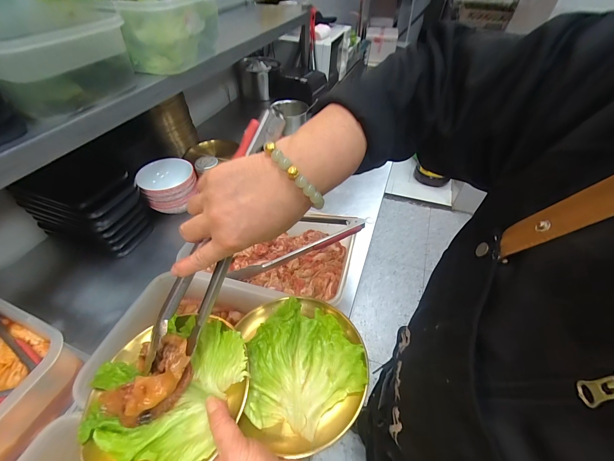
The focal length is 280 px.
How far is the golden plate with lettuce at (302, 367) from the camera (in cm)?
31.5
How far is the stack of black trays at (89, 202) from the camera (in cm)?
62.9
